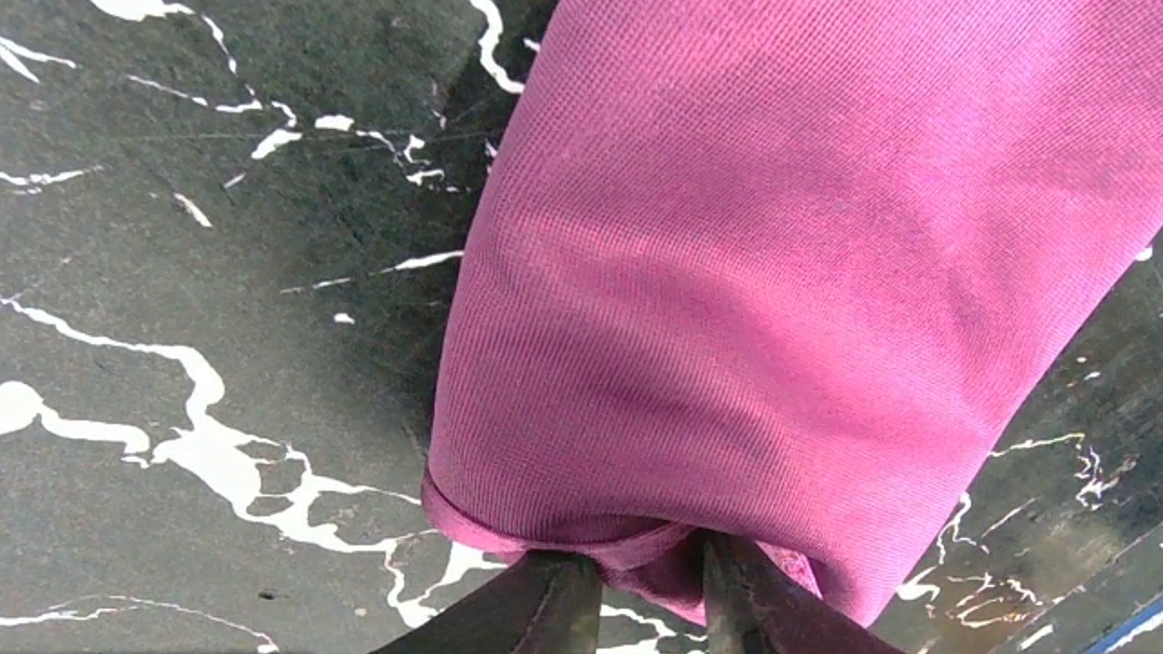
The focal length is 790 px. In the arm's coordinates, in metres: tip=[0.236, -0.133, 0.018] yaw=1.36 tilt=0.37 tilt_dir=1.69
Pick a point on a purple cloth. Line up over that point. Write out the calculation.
Purple cloth: at (837, 182)
Where the gripper would land: (648, 517)
Offset right in the picture: about 0.023 m
Offset up in the picture: about 0.068 m
Picture right, in the arm's axes = (cos(yaw), sin(yaw)) = (cos(1.36), sin(1.36)) = (0.209, 0.978)
Picture up, in the arm's axes = (-sin(yaw), cos(yaw)) = (-0.978, 0.209)
Move = offset right * picture right + offset up * picture up = 0.023 * (0.209, 0.978) + 0.068 * (-0.978, 0.209) = (-0.062, 0.037) m
New position = tip + move = (0.236, -0.133) + (-0.062, 0.037) = (0.174, -0.096) m
Length of the move = sqrt((-0.062)^2 + 0.037^2) = 0.072 m
Lined up before moving (within 0.02 m)? 0.072 >= 0.02, so no
